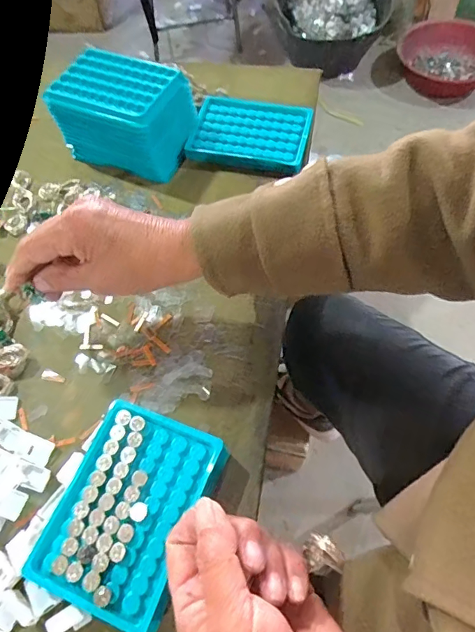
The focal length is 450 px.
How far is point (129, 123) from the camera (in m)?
0.457
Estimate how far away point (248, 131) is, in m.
0.512
